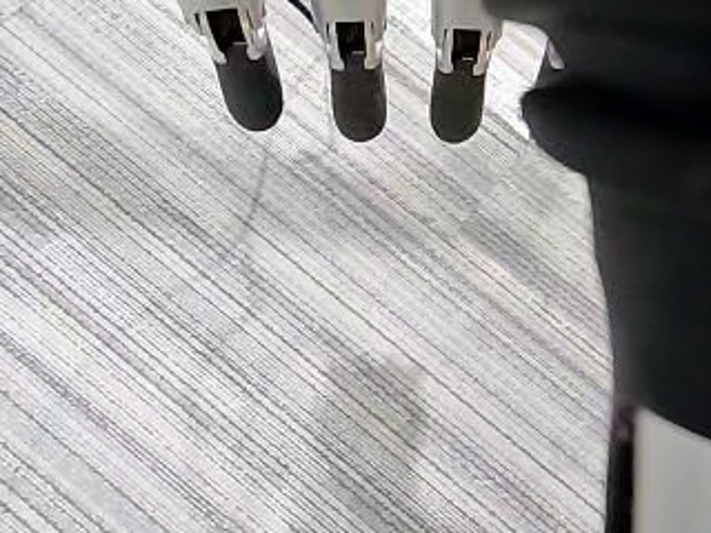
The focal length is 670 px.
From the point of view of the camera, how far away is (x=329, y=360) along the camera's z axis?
0.59 metres

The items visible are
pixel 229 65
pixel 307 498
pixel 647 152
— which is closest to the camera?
pixel 647 152

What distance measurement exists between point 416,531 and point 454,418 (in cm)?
9.5

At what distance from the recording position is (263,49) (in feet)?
0.52

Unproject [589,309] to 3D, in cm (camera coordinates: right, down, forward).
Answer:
(22.1, 4.2, 61.7)

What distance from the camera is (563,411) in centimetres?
59.1

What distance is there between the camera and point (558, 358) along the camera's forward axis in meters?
0.60

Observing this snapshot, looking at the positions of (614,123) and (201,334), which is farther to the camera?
(201,334)

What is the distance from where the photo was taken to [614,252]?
5.9 centimetres

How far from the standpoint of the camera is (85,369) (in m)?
0.59

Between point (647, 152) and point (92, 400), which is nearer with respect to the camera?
point (647, 152)

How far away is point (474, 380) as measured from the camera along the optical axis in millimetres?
593

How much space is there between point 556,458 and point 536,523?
0.06 meters

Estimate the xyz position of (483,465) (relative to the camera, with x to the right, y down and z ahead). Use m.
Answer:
(0.110, 0.171, 0.577)

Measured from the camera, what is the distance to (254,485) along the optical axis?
567mm

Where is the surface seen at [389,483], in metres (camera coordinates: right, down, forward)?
(0.030, 0.181, 0.570)

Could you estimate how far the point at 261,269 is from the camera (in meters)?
0.60

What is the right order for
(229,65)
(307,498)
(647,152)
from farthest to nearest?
(307,498) > (229,65) > (647,152)

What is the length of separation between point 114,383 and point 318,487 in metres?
0.19

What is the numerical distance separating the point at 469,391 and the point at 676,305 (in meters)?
0.55

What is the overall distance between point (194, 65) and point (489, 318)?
1.200ft
